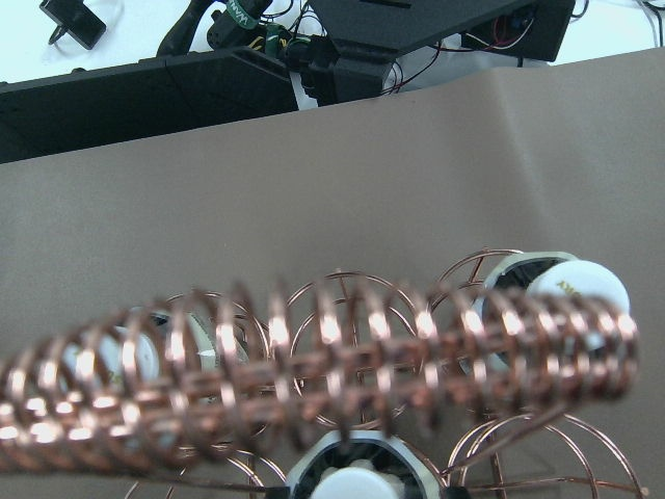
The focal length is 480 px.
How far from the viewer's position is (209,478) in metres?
0.354

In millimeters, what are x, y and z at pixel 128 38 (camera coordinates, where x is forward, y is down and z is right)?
(673, -298, -286)

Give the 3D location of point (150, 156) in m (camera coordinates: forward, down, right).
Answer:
(0.466, -0.092, -0.176)

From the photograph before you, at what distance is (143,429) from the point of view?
12.2cm

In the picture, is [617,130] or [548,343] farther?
[617,130]

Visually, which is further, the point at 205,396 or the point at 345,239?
the point at 345,239

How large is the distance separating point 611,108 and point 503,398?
1.307 ft

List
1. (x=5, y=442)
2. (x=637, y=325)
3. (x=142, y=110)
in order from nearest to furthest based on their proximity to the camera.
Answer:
(x=5, y=442)
(x=637, y=325)
(x=142, y=110)

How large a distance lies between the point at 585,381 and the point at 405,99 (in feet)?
1.229

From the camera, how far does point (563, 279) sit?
16.6 cm

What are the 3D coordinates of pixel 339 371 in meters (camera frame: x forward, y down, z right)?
(0.131, 0.032, 0.002)

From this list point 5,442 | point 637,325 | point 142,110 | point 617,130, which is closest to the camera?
point 5,442

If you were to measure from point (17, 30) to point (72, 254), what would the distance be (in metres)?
0.476

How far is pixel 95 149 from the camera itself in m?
0.476

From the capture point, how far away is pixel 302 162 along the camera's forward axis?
44.5 centimetres

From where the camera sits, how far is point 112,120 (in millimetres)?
497

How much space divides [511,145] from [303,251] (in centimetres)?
20.7

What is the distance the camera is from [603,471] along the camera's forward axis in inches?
13.04

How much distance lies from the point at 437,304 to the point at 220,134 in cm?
26.2

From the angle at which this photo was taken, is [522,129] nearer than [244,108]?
Yes

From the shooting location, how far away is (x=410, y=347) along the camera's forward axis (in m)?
0.130

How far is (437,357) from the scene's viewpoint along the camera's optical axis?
0.432 feet

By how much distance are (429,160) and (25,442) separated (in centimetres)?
37.5
